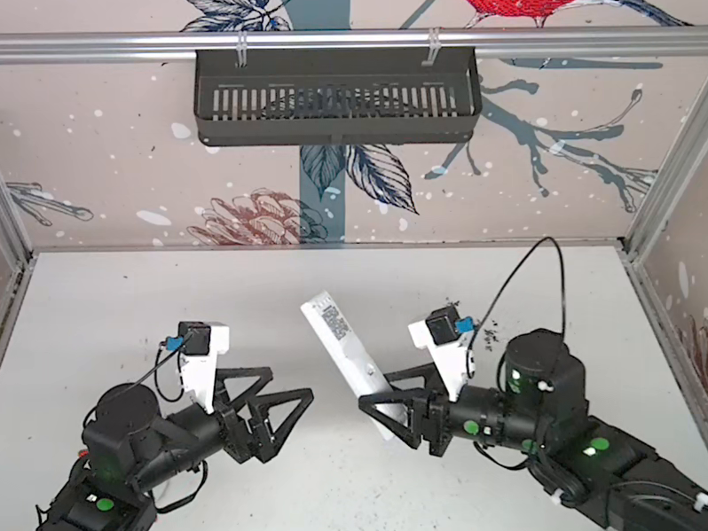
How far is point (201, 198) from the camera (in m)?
1.227
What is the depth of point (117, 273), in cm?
123.0
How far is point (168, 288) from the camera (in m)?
1.231
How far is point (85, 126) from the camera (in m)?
1.104
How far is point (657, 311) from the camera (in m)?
1.196
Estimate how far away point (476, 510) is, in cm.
90.5
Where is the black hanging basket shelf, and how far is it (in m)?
(243, 97), 0.977 m
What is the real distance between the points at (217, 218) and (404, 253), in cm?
37.7
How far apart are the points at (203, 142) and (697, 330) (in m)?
0.877
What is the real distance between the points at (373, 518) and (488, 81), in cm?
70.1
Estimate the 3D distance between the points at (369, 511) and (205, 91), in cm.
66.1
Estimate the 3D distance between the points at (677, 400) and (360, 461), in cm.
52.4
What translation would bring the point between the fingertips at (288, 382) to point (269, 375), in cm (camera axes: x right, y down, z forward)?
-2.4, -0.3, 4.4
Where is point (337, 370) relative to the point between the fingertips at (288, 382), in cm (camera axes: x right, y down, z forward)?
5.5, -1.5, -0.6
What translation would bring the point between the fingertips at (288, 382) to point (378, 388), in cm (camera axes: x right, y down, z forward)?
10.2, 0.7, 0.0
